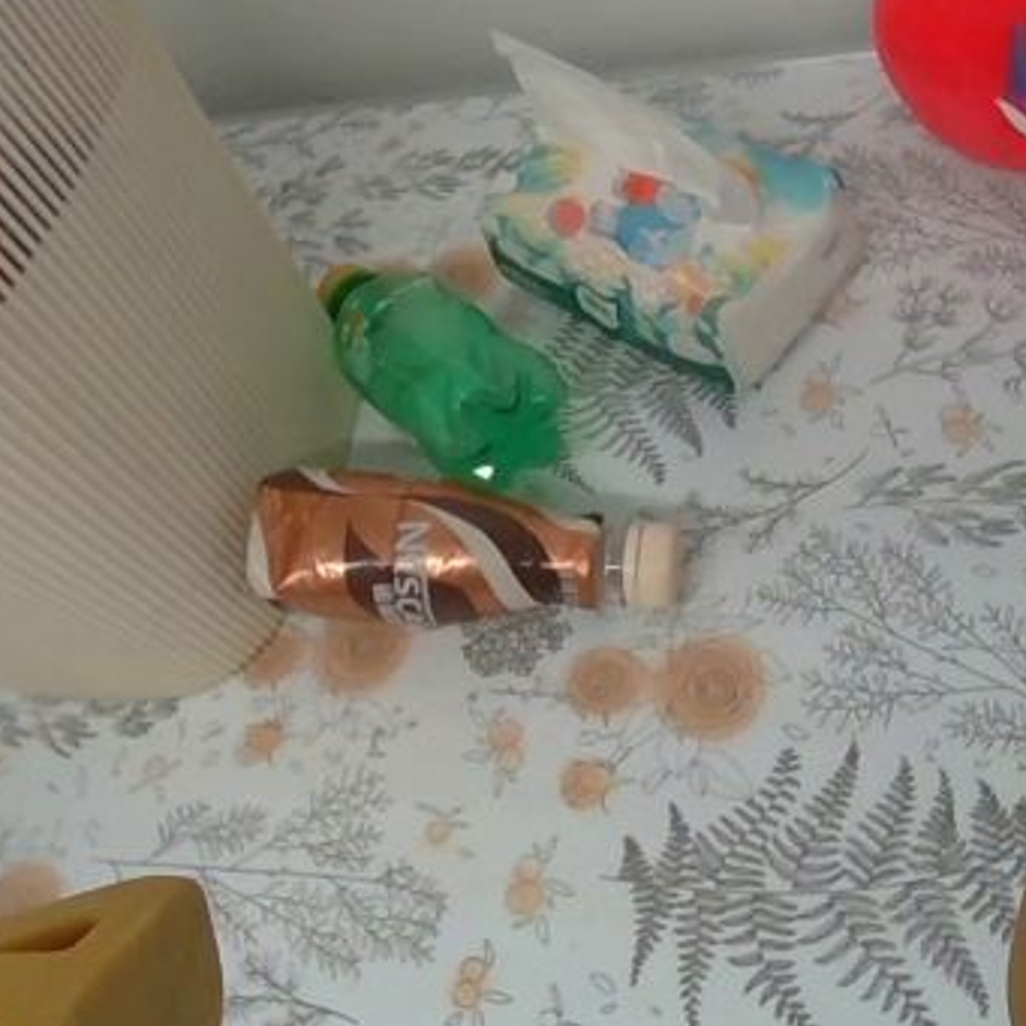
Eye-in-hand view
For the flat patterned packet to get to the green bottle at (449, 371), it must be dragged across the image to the left.
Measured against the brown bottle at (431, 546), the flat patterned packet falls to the right in the image.
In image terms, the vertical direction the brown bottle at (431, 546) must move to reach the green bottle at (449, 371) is up.
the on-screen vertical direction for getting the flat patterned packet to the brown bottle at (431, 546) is down
